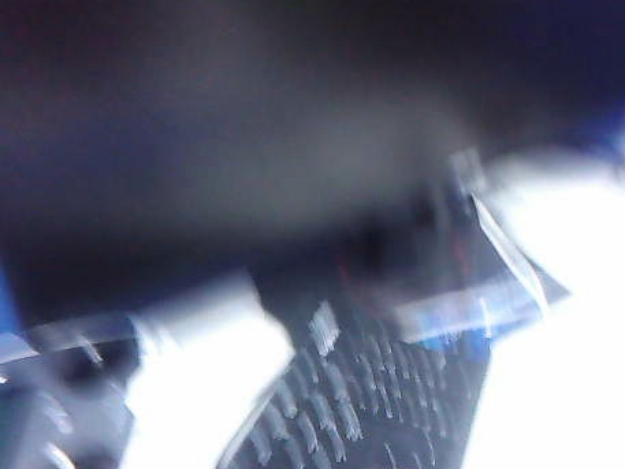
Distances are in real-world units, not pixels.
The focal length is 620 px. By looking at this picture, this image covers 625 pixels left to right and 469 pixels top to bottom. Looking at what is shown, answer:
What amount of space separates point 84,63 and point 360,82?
0.146 meters

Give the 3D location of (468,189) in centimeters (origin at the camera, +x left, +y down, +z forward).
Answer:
(-13.1, -3.8, 51.5)

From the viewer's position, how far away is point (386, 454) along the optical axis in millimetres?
381

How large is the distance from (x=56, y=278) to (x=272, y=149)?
12.5cm

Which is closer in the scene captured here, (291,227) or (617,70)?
(291,227)

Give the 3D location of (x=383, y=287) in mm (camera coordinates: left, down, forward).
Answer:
(-61, 46, 531)

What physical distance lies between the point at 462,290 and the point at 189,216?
0.278 metres

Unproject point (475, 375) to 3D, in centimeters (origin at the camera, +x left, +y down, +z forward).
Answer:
(-11.5, 10.0, 43.0)

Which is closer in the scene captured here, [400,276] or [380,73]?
[380,73]

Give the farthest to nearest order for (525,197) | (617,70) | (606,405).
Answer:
(525,197) → (617,70) → (606,405)

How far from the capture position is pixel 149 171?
30.6 cm

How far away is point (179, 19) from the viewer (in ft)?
0.885

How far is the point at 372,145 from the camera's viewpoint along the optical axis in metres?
0.382

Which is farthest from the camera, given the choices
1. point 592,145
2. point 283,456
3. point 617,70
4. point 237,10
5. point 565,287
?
point 592,145

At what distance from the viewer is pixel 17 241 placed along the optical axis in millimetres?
290

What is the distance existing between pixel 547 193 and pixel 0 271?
0.561m

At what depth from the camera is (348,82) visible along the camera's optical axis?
1.119 ft

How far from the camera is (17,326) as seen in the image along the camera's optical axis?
31.9 cm

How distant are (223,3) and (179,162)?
0.078 m

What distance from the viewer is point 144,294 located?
35.2 cm

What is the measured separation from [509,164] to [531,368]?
32.7 cm

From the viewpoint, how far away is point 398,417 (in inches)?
15.82

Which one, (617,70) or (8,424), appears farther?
(617,70)
